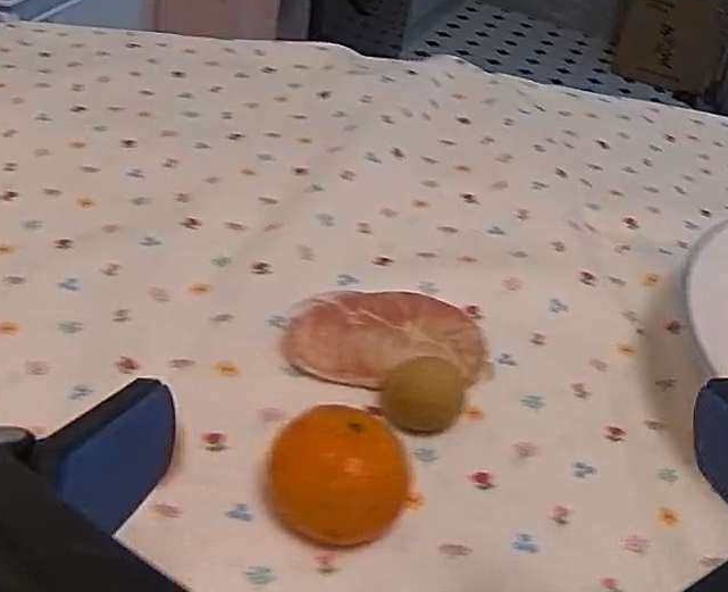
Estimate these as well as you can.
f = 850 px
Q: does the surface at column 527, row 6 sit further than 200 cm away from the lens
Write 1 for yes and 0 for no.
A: 1
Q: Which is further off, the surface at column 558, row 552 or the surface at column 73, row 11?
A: the surface at column 73, row 11
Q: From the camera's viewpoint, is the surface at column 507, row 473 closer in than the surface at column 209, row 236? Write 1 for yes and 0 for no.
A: 1
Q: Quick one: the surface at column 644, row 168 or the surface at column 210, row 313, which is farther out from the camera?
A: the surface at column 644, row 168
